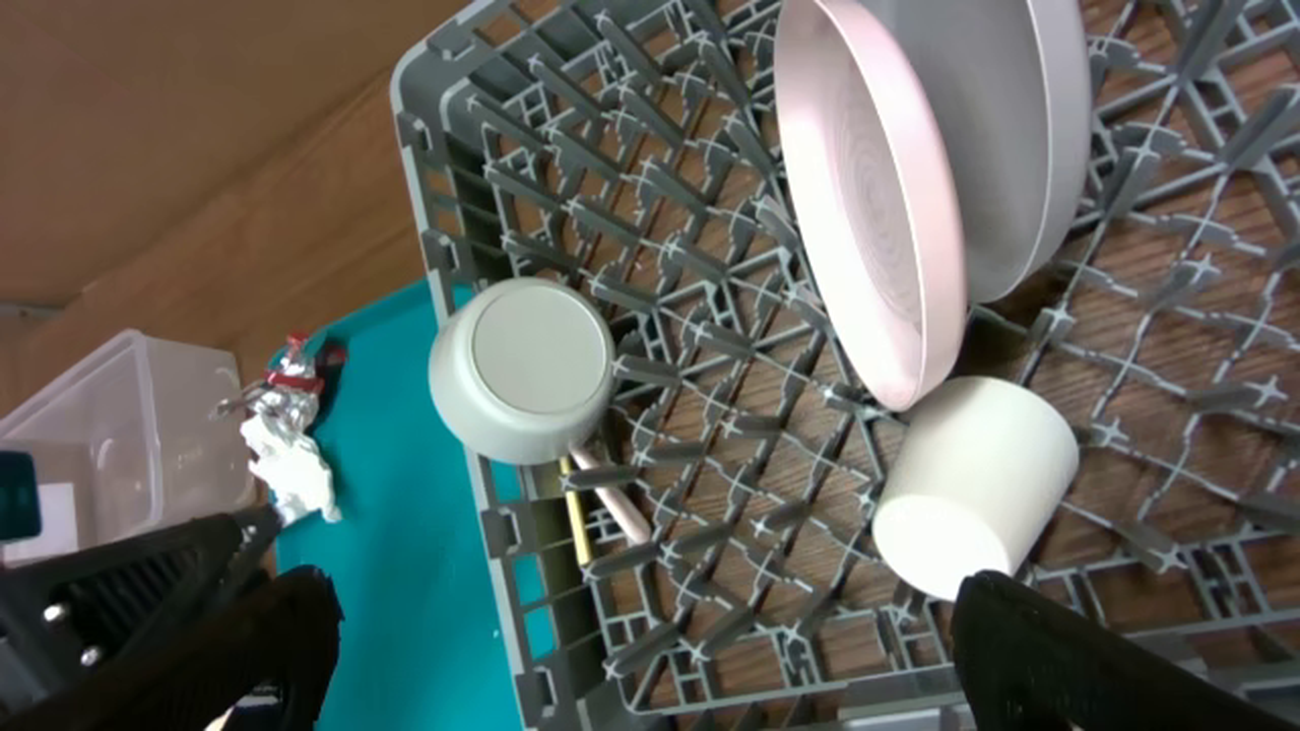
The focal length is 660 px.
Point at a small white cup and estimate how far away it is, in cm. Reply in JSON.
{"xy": [986, 466], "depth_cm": 27.5}
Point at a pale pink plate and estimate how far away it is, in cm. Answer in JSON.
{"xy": [874, 191], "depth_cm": 33.5}
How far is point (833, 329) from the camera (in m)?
0.39
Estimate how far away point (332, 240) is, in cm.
63.6
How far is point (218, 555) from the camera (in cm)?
28.8
